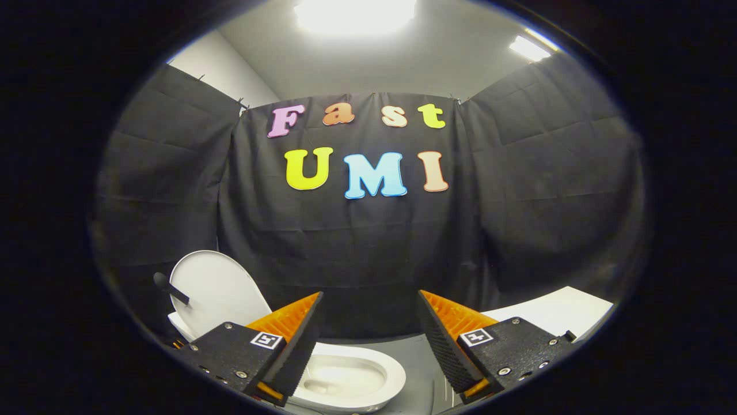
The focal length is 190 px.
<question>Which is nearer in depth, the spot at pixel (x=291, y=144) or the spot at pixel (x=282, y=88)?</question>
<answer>The spot at pixel (x=291, y=144)</answer>
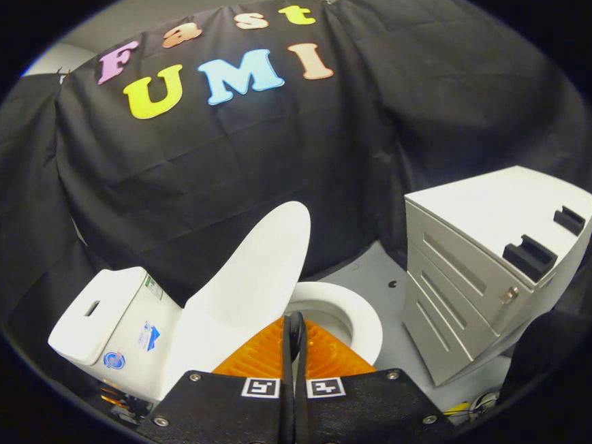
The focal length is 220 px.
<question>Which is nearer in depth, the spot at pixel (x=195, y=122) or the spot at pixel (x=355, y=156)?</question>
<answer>The spot at pixel (x=195, y=122)</answer>
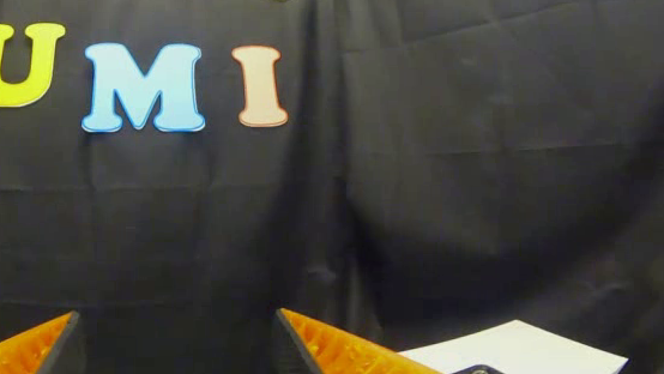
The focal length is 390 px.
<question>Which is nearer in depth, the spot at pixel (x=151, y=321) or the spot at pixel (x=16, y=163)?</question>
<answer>The spot at pixel (x=16, y=163)</answer>
